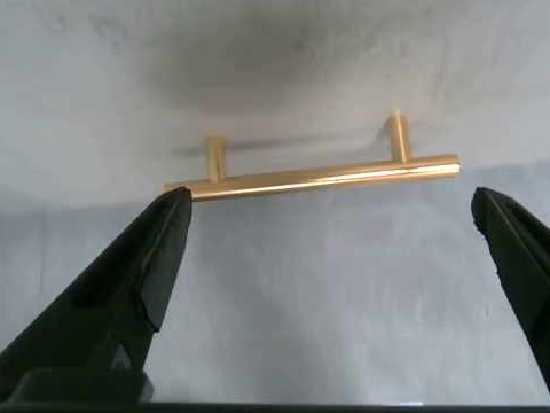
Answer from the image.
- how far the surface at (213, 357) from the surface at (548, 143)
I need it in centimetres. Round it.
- 59 cm
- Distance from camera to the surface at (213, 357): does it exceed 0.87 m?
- no
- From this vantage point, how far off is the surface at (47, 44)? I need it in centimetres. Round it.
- 20 cm
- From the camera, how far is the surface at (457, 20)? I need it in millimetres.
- 201 mm
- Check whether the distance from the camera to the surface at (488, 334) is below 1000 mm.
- yes
